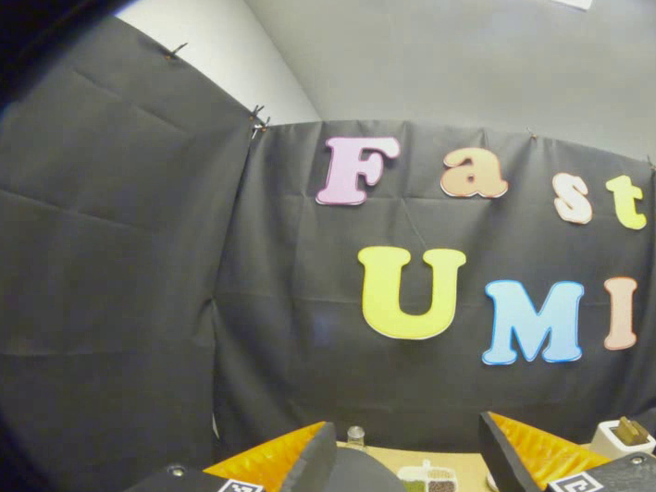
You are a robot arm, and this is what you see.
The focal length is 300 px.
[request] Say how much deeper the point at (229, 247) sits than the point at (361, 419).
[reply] 28.8 centimetres
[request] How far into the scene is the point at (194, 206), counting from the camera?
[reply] 98.5 centimetres
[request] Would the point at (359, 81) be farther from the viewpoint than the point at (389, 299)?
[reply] Yes
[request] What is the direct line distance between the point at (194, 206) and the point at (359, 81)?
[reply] 248.7 centimetres
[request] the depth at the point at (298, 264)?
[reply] 103.6 centimetres
